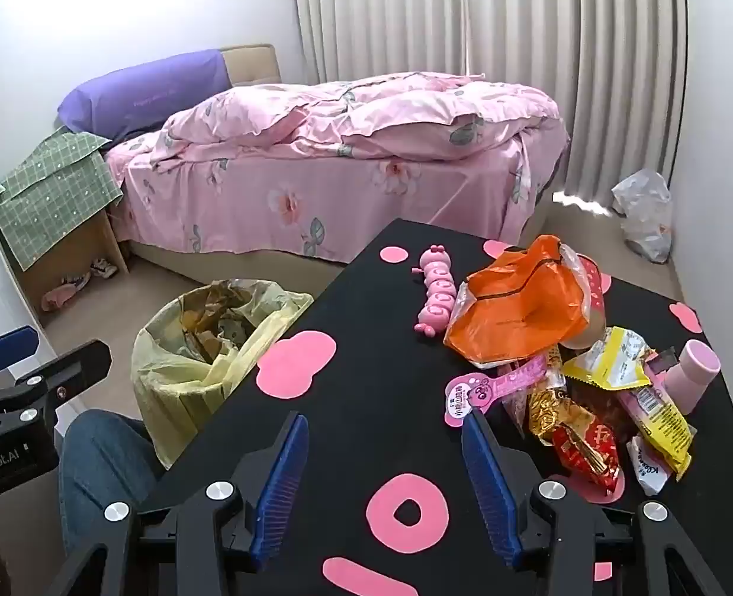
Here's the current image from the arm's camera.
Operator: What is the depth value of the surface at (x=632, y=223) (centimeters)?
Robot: 145.4 centimeters.
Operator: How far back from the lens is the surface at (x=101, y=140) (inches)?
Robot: 49.5 inches.
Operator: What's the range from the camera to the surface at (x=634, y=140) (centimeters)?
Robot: 159.3 centimeters.
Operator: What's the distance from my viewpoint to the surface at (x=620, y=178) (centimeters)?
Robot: 177.1 centimeters.
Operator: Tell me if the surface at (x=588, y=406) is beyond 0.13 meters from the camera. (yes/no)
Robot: Yes.
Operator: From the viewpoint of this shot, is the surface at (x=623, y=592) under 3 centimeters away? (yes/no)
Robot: No.
